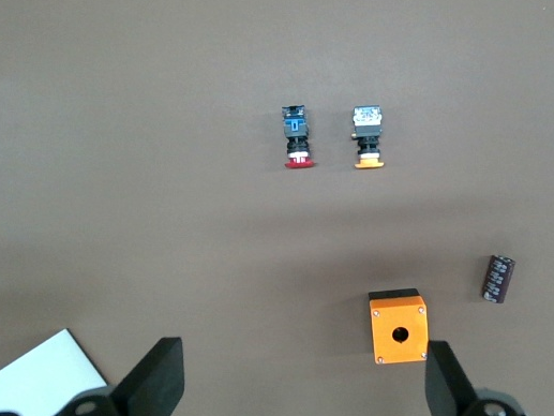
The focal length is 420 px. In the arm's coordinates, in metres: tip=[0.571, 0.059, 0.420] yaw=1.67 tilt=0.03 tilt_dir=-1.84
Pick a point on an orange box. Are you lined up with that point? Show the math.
Orange box: at (399, 311)
Going straight down, the gripper lands at: (334, 211)
Offset right in the picture ≈ 0.084 m
Offset up in the picture ≈ -0.125 m
Picture right, in the arm's axes = (cos(yaw), sin(yaw)) = (cos(1.67), sin(1.67)) = (-0.099, 0.995)
Picture up, in the arm's axes = (-sin(yaw), cos(yaw)) = (-0.995, -0.099)
Move = offset right × picture right + offset up × picture up = 0.084 × (-0.099, 0.995) + (-0.125) × (-0.995, -0.099) = (0.116, 0.096) m
Goal = tip + move = (0.571, 0.059) + (0.116, 0.096) = (0.687, 0.155) m
Length of the move = √(0.116² + 0.096²) = 0.151 m
Lined up (within 0.02 m)? 0.151 ≥ 0.02, so no
